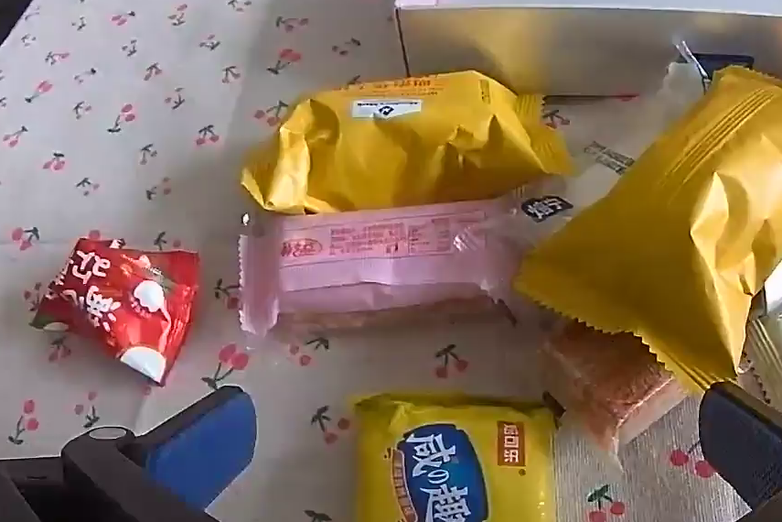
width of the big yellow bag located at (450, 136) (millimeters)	45
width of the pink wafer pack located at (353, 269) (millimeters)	37
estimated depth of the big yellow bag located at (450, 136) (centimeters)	22.3
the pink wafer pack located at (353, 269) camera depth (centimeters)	21.1
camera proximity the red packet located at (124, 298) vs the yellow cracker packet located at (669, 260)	yellow cracker packet
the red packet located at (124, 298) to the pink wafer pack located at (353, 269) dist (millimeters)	82
